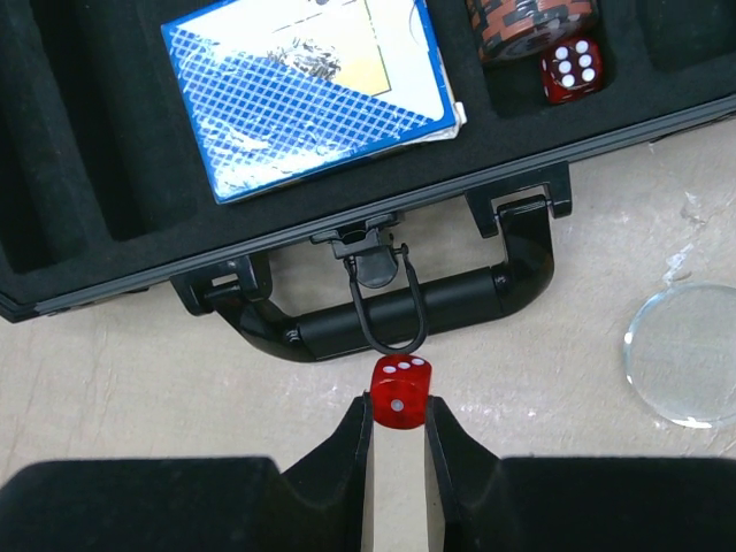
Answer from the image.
The range from the camera to the red die seen at x=572, y=68 is 16.4 centimeters.
The blue card deck seen at x=304, y=92 appears at a camera distance of 17.1 centimeters.
The camera depth at the spot at x=649, y=446 is 21.8 centimeters.
Between the spot at x=422, y=123 and the case handle seen at x=372, y=323, the one more in the foreground is the spot at x=422, y=123.
Between the spot at x=536, y=246 and the spot at x=472, y=251, the lens is nearest to the spot at x=536, y=246.
Looking through the camera, the spot at x=265, y=45 is about 17.2 centimeters away.
From the viewpoint of this photo, the spot at x=6, y=109 is 23.4 centimeters away.
